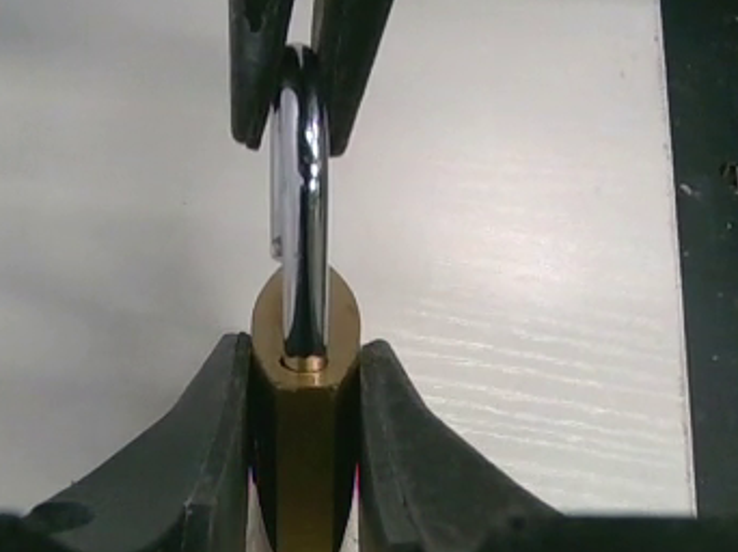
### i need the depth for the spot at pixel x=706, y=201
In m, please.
0.234 m or so.

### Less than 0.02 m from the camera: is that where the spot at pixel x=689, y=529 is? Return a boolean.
false

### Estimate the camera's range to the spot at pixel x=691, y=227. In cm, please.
22.9 cm from the camera.

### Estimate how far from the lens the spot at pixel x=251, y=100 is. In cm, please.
The camera is 11.9 cm from the spot at pixel x=251, y=100.

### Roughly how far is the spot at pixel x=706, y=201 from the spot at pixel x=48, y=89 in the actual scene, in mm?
That's roughly 178 mm.

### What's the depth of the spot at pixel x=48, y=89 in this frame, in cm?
That's 20.8 cm.

